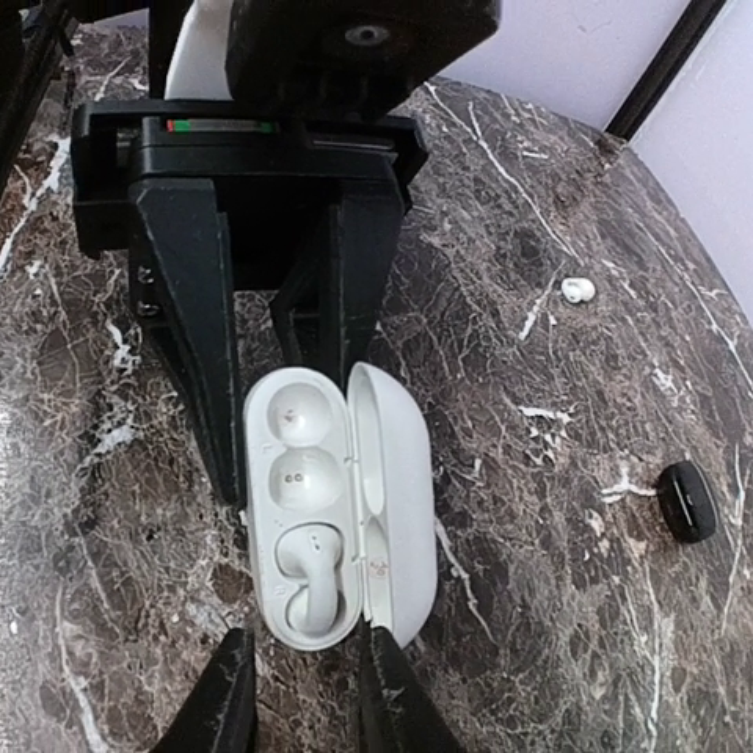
Would rotating the camera to the left push the small black case located at x=687, y=510 further from the centre of view?
Answer:
yes
If the gripper is at the image centre, which way, left or right, must it move in the image to reach the small black case located at x=687, y=510?
Answer:
right
